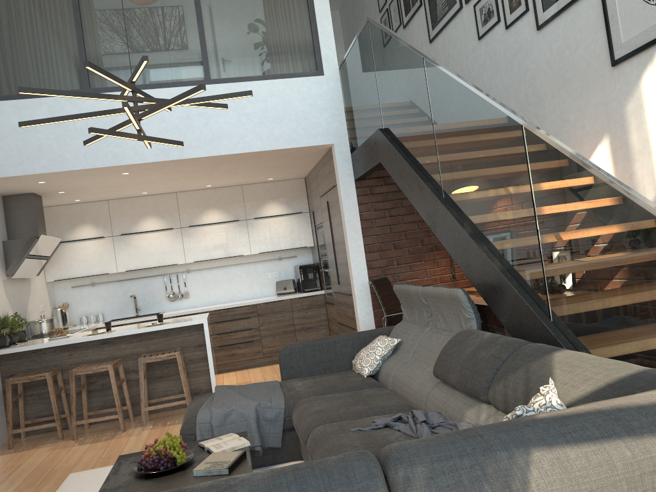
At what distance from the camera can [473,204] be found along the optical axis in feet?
10.8

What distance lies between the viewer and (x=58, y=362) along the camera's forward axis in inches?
212

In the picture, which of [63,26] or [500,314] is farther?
[63,26]

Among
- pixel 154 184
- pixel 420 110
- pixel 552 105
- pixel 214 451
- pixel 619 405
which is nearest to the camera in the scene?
pixel 619 405

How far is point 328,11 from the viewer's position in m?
5.80

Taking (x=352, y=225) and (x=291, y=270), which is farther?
(x=291, y=270)

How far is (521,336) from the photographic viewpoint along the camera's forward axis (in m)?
2.85

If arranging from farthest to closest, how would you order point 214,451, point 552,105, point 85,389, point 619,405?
point 85,389 → point 552,105 → point 214,451 → point 619,405

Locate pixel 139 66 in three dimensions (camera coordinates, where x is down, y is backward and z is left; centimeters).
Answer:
(-86, -273, 90)

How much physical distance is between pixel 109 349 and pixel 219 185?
2725 millimetres

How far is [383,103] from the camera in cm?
466

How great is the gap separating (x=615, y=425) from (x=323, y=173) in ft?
17.3

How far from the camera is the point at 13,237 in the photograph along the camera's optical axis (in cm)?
605

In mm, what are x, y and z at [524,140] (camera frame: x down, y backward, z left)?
(-498, -2682, -927)

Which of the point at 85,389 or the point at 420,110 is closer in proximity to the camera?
the point at 420,110

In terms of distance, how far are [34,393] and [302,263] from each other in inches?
149

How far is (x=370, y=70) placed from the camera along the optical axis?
4883mm

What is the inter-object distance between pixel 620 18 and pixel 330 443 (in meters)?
3.07

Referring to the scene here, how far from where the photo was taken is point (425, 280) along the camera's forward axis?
585 cm

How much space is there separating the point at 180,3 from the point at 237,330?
386 cm

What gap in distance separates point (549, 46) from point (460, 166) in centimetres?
162

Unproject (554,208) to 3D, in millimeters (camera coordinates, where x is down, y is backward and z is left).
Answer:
(-166, -2510, -1000)

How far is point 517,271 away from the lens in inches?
114
